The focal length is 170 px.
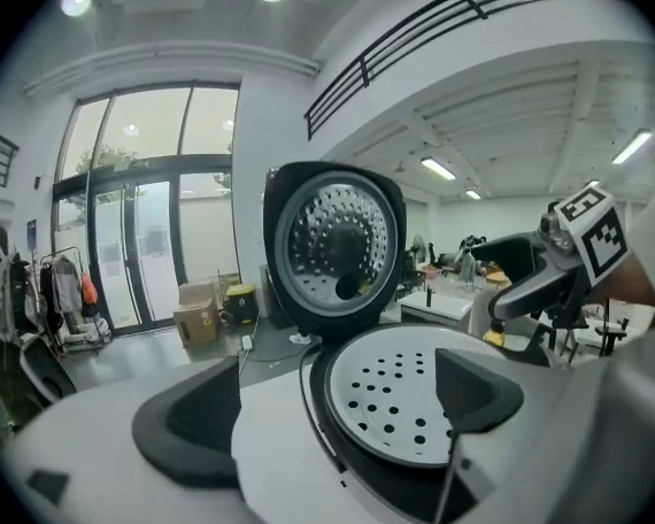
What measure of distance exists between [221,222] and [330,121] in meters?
2.357

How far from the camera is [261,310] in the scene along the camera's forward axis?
8.575ft

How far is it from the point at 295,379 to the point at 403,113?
224.8 centimetres

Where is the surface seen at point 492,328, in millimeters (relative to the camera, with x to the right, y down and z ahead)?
(366, 147, 275)

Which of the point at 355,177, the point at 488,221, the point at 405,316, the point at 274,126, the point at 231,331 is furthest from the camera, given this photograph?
the point at 488,221

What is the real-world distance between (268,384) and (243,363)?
1470 millimetres

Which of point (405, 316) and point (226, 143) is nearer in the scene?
point (405, 316)

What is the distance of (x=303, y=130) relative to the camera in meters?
2.925

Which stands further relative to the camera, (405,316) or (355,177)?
(405,316)

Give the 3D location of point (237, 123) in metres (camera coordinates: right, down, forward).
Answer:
(-1.595, -2.402, 2.398)

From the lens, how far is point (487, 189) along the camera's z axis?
340.9 centimetres

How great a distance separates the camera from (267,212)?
196mm

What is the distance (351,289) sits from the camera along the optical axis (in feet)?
0.958

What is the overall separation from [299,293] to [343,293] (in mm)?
79

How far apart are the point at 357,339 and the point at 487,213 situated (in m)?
5.907

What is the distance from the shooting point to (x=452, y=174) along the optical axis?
2519 mm

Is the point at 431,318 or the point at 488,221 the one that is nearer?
the point at 431,318

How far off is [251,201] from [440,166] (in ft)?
10.335

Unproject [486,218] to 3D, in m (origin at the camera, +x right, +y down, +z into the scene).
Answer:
(4.529, -1.291, 3.768)

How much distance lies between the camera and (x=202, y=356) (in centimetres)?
160.4

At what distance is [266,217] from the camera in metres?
0.198

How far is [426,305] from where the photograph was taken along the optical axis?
4.586 ft

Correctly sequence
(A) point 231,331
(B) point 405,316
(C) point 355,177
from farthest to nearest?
(A) point 231,331 → (B) point 405,316 → (C) point 355,177
